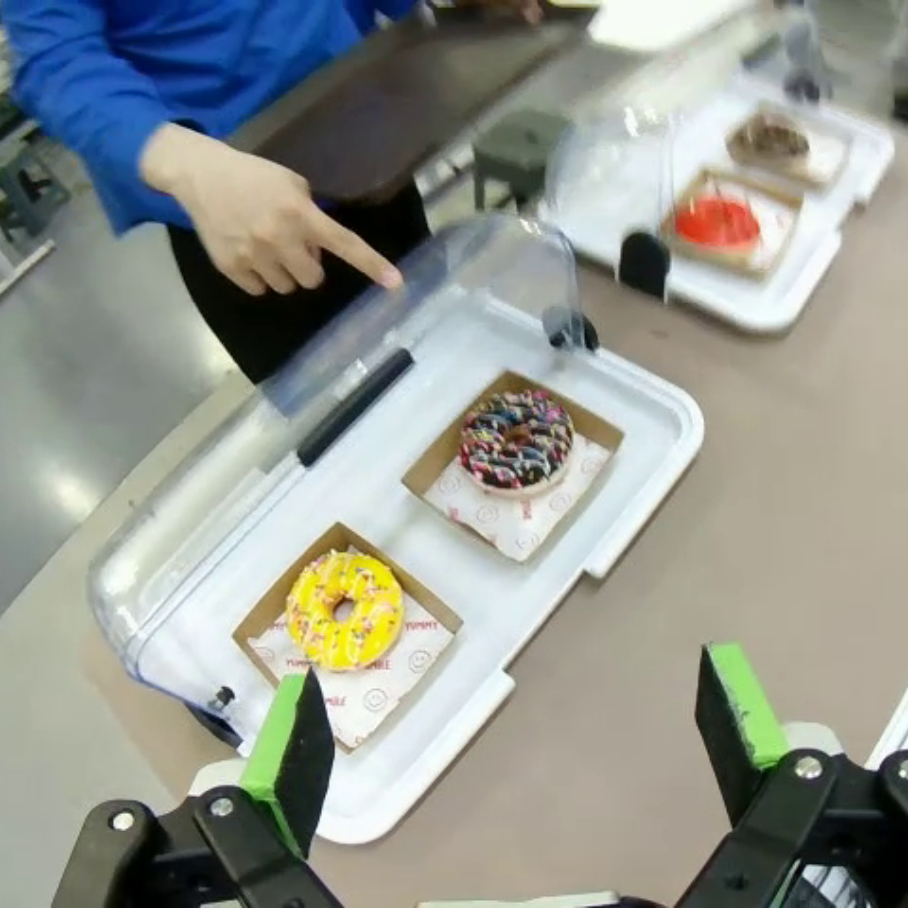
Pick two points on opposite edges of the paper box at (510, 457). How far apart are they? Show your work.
Physical size ~ 12.7 cm
Opposite edges: (456, 420), (578, 504)
Size in the image = sqrt((578 - 456)**2 + (504 - 420)**2) = 148 px
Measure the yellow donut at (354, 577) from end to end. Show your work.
Physical size ~ 9.2 cm
Opposite edges: (304, 651), (386, 568)
Size in the image = sqrt((386 - 304)**2 + (651 - 568)**2) = 117 px
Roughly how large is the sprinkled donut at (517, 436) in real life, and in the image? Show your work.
Physical size ~ 9.0 cm
Opposite edges: (462, 441), (572, 441)
Size in the image = 572 - 462 = 110 px
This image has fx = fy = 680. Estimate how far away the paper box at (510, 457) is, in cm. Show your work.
Depth = focal length * physical size / size in the image = 680 * 12.7 / 148 = 58.4 cm
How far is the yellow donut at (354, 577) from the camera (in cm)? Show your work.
Depth = focal length * physical size / size in the image = 680 * 9.2 / 117 = 53.5 cm
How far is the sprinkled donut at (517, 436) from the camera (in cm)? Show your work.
Depth = focal length * physical size / size in the image = 680 * 9.0 / 110 = 55.6 cm
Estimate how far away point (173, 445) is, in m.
1.842
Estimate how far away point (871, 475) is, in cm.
53.2
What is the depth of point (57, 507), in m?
1.820
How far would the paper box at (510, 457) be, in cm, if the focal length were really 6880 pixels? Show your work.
Depth = focal length * physical size / size in the image = 6880 * 12.7 / 148 = 590.4 cm
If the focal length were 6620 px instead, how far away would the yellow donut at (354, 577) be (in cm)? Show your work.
Depth = focal length * physical size / size in the image = 6620 * 9.2 / 117 = 520.5 cm
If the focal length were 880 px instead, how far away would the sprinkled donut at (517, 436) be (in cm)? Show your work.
Depth = focal length * physical size / size in the image = 880 * 9.0 / 110 = 72.0 cm
